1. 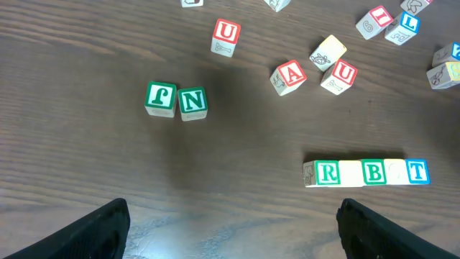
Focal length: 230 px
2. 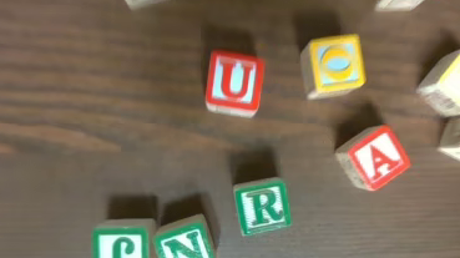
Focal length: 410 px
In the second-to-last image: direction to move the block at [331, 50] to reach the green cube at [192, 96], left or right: left
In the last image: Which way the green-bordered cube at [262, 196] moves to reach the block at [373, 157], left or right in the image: right.
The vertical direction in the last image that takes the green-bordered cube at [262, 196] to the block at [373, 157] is up.
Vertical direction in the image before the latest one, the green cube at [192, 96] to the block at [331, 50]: up.
